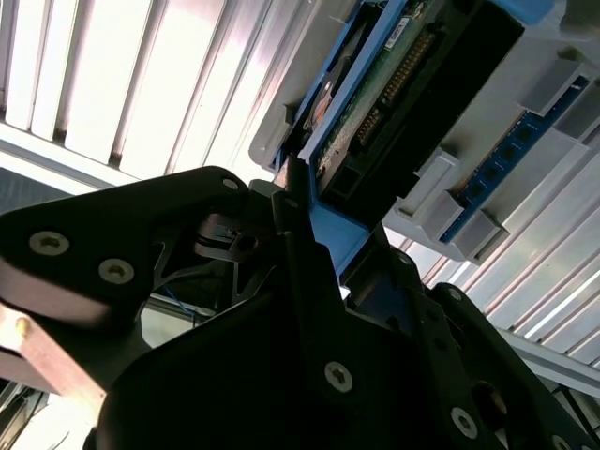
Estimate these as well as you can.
From the viewpoint, point column 117, row 45 is farther than the disk seen at column 398, row 84 by approximately 13.6 centimeters.
In this photo, of point column 186, row 138 and point column 85, row 202, the one closer to the camera is point column 85, row 202.
A string stretched from point column 574, row 56 to the disk seen at column 398, row 84 would measure 20.9 centimeters.
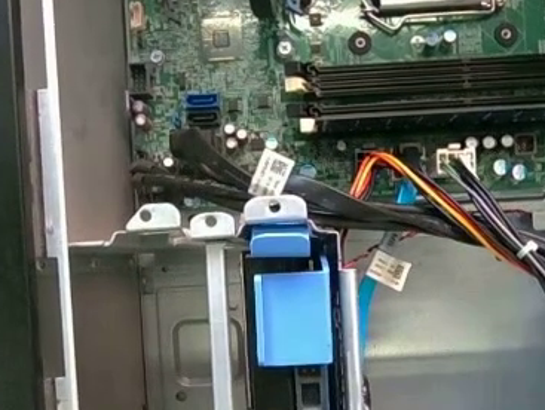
From the viewpoint, point column 383, row 222 is farther than the disk seen at column 290, row 311 by approximately 8.8 centimeters.
In this photo, of point column 192, row 244 and point column 464, row 115, the one closer to the camera is point column 192, row 244.
A string stretched from the disk seen at column 290, row 311 to point column 514, row 355 would measure 20.4 centimeters.
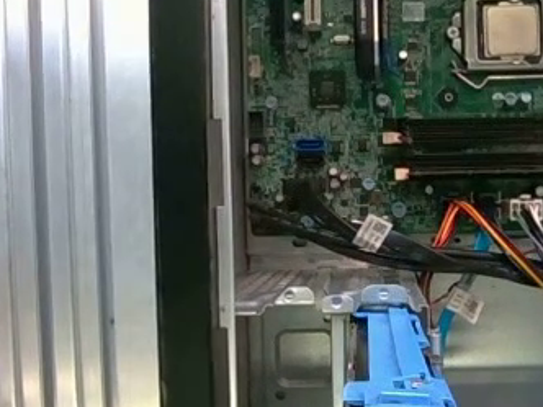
From the viewpoint, point column 76, row 370 is farther than point column 273, row 216 by approximately 7.7 centimeters.
A string stretched from point column 273, row 216 to point column 525, row 317 would measure 17.1 centimeters.
